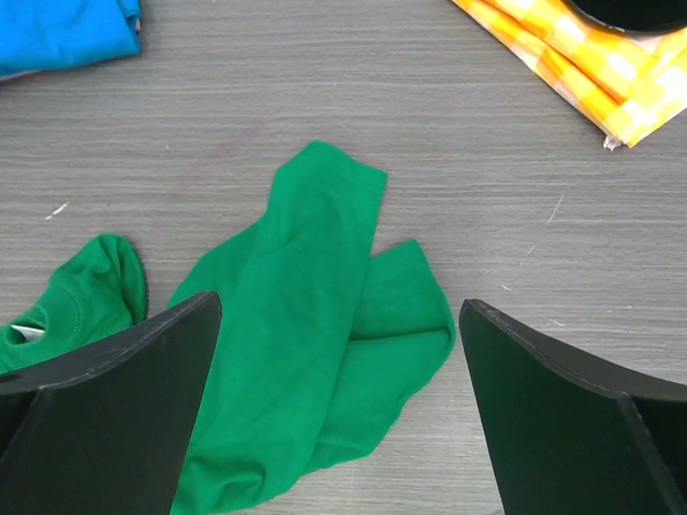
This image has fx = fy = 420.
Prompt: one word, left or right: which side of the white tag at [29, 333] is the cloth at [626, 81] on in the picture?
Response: right

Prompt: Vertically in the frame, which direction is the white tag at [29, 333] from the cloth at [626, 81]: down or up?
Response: down

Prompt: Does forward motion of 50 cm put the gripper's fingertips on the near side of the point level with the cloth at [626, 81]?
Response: no

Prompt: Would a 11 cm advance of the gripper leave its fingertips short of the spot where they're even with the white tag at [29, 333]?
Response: no

